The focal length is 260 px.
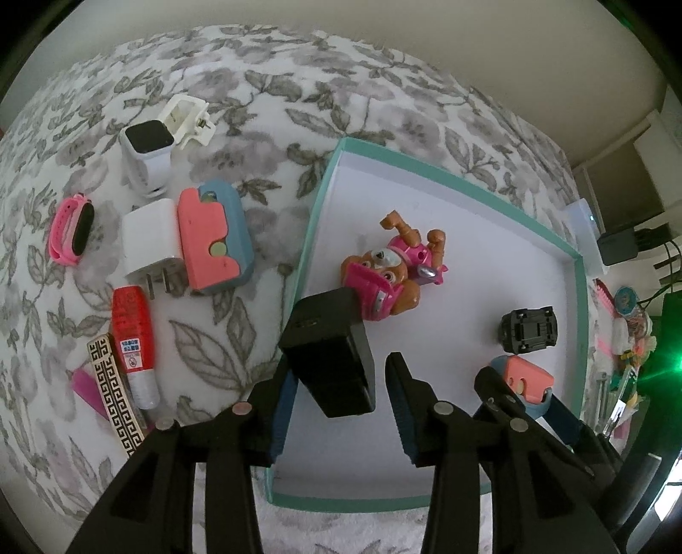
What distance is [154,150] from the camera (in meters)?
0.12

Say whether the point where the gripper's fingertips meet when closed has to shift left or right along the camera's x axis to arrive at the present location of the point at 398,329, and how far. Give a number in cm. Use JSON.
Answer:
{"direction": "right", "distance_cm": 3.9}

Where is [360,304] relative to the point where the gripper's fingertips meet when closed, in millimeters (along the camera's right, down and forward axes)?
(11, -29, 2)

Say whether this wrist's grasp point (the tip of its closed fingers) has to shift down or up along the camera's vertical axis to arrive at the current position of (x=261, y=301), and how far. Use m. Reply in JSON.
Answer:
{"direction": "up", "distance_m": 0.030}

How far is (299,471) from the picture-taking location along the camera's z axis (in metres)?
0.14

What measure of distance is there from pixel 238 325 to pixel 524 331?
202 millimetres

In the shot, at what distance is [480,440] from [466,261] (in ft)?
0.52

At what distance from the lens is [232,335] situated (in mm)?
149

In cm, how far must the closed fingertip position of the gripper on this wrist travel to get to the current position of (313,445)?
6.3

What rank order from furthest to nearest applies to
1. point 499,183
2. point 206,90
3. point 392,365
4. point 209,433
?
point 499,183 → point 206,90 → point 392,365 → point 209,433

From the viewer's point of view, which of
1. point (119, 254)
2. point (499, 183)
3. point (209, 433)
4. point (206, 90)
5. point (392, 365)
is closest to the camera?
point (209, 433)

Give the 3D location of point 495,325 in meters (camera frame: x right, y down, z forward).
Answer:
(0.127, 0.026, 0.187)

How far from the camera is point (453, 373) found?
17.1 cm

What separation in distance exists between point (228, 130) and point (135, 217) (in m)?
0.11

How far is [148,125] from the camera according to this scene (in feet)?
0.39

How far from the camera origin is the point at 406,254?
0.495ft

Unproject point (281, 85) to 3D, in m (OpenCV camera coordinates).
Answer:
(-0.057, -0.203, 0.193)

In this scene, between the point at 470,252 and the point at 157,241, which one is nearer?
the point at 157,241

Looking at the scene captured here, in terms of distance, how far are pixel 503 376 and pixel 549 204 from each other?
0.27m

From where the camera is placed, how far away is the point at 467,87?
0.27 meters

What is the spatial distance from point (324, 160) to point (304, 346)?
0.15 metres

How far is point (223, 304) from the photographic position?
0.497 ft

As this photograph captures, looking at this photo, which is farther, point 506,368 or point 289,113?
point 289,113

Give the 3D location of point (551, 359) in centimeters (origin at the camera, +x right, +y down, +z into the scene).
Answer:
(21.9, 6.9, 19.9)

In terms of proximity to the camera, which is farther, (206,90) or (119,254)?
(206,90)

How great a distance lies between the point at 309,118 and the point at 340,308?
17.8cm

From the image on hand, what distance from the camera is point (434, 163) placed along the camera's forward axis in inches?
8.28
